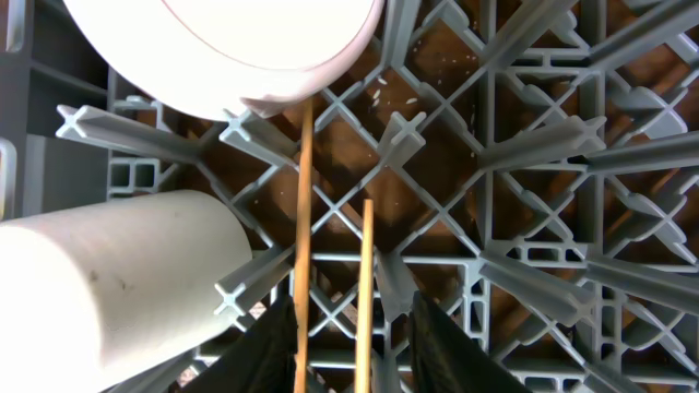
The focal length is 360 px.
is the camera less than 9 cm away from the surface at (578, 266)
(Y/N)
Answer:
N.
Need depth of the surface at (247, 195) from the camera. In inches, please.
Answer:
Approximately 7.2 in.
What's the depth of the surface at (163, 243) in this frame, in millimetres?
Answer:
Approximately 126 mm.
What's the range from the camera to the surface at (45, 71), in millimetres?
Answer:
Approximately 154 mm.
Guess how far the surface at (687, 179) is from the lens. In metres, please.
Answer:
Approximately 0.175 m.
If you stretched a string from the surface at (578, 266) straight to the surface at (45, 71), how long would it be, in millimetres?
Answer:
Approximately 265 mm.
